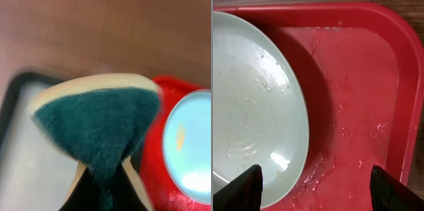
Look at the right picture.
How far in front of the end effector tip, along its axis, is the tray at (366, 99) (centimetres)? Roughly 6.3 cm ahead of the tips.
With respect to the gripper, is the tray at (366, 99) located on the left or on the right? Should be right.
